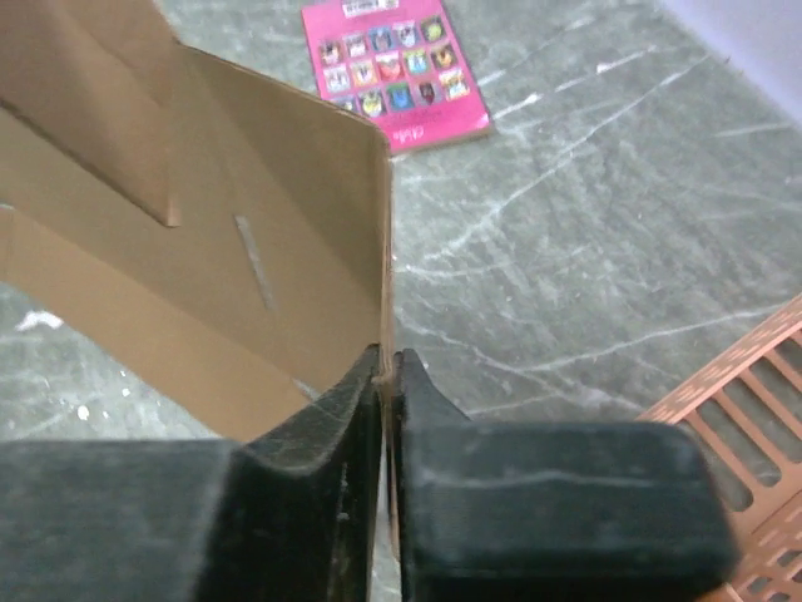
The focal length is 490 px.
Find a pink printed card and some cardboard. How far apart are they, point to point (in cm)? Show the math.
Pink printed card: pixel (389, 62), depth ≈ 43.2 cm
Cardboard: pixel (238, 300), depth ≈ 28.1 cm
Difference in the image plane ≈ 22.3 cm
Depth difference = 43.2 − 28.1 = 15.1 cm
Straight-line distance = √(difference in the image plane² + depth difference²) = √(22.3² + 15.1²) = 26.9 cm
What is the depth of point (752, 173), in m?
0.375
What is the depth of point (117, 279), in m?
0.328
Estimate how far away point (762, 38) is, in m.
0.403
